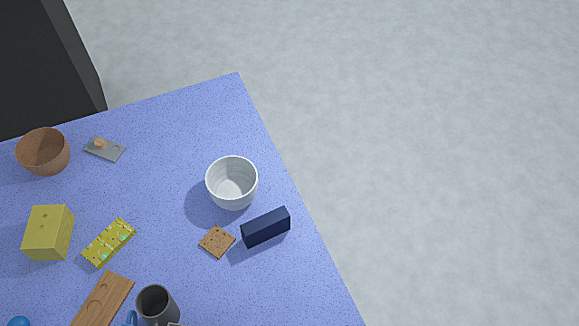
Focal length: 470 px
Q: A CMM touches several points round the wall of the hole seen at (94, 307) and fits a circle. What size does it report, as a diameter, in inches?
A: 1.3
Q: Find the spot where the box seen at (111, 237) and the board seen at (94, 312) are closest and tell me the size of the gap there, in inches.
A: 0.6
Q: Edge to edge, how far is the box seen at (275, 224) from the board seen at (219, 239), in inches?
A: 0.6
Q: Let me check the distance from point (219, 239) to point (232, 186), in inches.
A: 5.9
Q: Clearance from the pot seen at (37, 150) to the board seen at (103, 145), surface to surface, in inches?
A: 1.3
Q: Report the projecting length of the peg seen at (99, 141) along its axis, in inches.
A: 0.8
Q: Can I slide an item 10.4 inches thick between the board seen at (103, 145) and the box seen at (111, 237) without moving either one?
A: No
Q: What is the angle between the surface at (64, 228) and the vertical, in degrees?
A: 0
